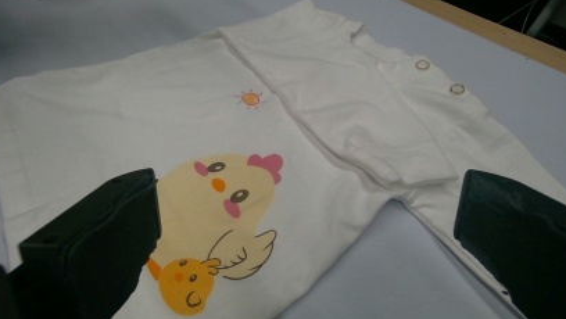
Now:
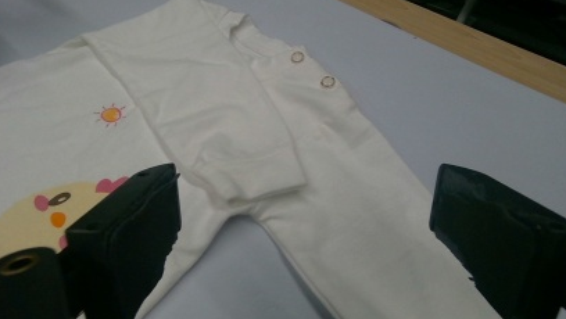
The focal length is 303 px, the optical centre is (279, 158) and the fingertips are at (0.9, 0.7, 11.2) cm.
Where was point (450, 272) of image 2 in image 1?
out of view
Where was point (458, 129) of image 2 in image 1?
out of view
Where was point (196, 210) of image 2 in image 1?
[351, 190]
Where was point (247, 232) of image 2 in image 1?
[400, 217]
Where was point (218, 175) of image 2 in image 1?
[375, 160]
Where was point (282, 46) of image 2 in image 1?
[401, 54]
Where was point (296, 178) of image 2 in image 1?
[448, 171]
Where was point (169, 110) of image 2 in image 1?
[307, 100]
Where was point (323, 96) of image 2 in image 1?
[454, 101]
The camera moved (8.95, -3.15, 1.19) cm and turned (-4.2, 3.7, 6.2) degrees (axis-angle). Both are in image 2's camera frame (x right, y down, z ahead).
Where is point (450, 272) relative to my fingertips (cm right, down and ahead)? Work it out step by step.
In image 1: out of view, so can't triangulate
Depth by eye ≈ 17.8 cm
Right of the camera ≈ 10.2 cm
Down from the camera ≈ 6.8 cm
Offset = (right, down, depth) - fingertips = (10.2, 6.8, 17.8) - (0.9, 0.7, 11.2) = (9.3, 6.1, 6.6) cm
Would closing now pinch that exact spot? no
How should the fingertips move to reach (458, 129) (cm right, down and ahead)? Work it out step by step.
In image 1: out of view, so can't triangulate
Depth by eye ≈ 24.8 cm
Right of the camera ≈ 14.8 cm
Down from the camera ≈ -2.3 cm
Offset = (right, down, depth) - fingertips = (14.8, -2.3, 24.8) - (0.9, 0.7, 11.2) = (13.9, -3.0, 13.6) cm
Would closing now pinch that exact spot? no
